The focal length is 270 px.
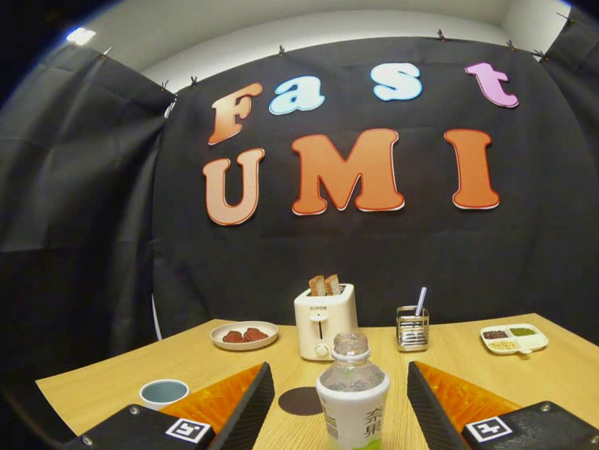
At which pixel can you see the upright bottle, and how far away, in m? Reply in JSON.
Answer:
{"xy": [352, 413], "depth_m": 0.155}

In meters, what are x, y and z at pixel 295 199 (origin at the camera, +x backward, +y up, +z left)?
(-0.882, 0.096, 0.016)

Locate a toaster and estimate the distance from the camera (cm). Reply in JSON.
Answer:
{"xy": [325, 322], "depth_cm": 51.7}

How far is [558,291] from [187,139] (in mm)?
1739

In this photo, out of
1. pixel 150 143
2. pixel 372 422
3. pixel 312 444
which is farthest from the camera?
pixel 150 143

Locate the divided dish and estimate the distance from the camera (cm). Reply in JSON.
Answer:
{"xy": [514, 338], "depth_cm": 39.4}

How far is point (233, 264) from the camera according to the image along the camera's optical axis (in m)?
0.968

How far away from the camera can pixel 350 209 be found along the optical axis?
80.2cm

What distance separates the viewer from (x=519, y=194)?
616 millimetres

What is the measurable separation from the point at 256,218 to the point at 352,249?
0.370 m

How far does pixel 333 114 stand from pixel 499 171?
0.611 meters

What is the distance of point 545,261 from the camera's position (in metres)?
0.554

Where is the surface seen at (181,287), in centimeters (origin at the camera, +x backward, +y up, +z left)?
(-107.4, -29.5, 53.5)

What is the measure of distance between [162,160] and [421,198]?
1.270 metres

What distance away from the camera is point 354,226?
79.1cm

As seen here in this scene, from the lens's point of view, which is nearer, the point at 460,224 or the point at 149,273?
the point at 460,224

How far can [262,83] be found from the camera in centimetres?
111.9

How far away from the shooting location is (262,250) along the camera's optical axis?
91.8cm

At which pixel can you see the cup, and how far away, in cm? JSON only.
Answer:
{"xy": [164, 392], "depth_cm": 26.7}

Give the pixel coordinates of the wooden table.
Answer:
(571, 377)

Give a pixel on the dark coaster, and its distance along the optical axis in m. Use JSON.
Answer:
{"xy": [300, 400], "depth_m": 0.346}

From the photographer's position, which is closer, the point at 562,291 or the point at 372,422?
the point at 372,422

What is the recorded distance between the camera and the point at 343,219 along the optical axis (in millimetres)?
806
